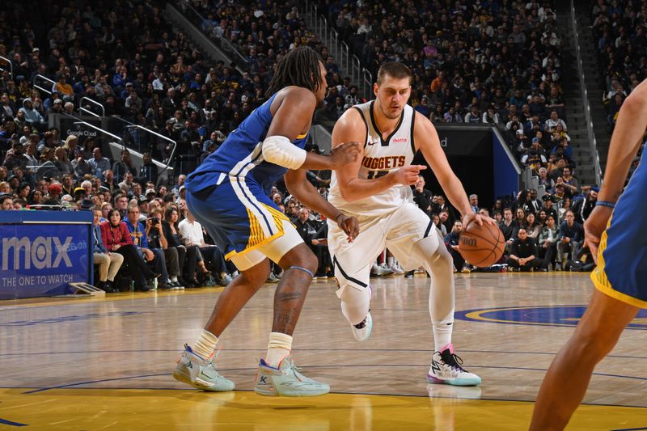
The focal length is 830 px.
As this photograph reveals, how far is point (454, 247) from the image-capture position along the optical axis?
16.0 meters

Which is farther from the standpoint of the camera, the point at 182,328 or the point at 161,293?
the point at 161,293

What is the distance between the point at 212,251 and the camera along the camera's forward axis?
14.1 meters

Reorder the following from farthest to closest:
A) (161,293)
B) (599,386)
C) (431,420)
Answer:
(161,293)
(599,386)
(431,420)

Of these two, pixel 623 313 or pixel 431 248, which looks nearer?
pixel 623 313

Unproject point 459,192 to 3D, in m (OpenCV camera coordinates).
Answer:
(0.81, -0.14, 4.95)

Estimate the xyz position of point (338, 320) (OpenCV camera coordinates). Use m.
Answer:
(0.14, 1.01, 7.96)

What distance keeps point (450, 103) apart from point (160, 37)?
29.1ft

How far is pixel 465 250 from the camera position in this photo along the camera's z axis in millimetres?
5004

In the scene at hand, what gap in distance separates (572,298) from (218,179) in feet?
23.0

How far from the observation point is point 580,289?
1190 cm

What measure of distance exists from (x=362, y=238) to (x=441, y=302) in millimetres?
653

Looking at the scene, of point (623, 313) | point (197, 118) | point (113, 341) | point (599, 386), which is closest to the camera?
point (623, 313)

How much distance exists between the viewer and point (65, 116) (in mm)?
17484

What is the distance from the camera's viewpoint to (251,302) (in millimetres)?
10375

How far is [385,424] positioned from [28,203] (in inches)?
416

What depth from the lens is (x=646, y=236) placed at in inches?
95.0

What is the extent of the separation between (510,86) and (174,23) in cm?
1089

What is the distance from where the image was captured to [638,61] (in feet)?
80.4

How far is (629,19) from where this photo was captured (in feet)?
85.3

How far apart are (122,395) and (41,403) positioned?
0.40m

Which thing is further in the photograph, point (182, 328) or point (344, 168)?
point (182, 328)

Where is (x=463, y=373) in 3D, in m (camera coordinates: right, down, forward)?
(0.75, 0.85, 4.48)
